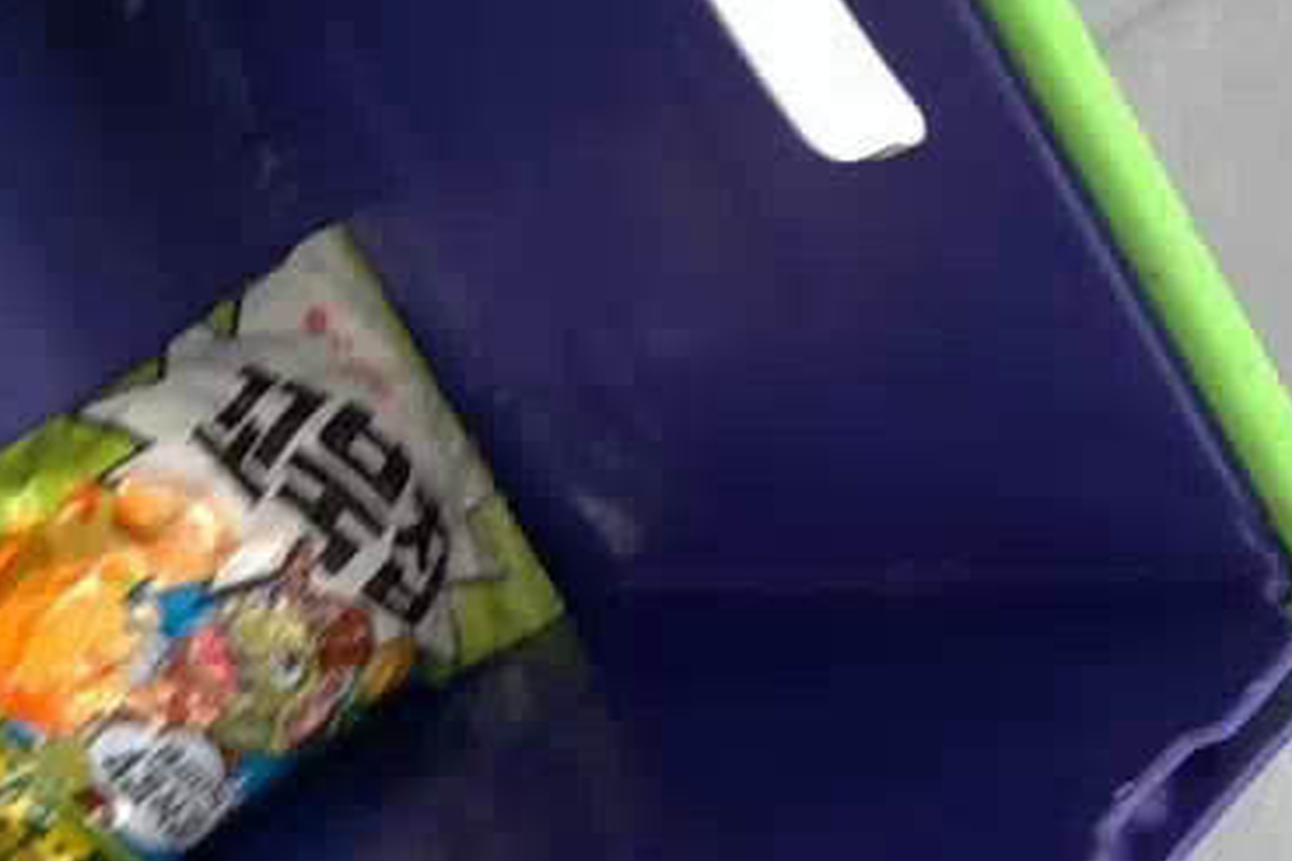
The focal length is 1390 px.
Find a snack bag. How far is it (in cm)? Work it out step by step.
Location: (138, 614)
Endpoints: (54, 424), (271, 787)
Size in the image = √((271 − 54)² + (787 − 424)²) = 423 px
Actual size ≈ 14.3 cm
Depth = focal length × actual size / size in the image = 1390 × 14.3 / 423 = 47.0 cm
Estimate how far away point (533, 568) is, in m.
0.510
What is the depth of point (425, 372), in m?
0.511
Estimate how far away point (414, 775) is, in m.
0.444
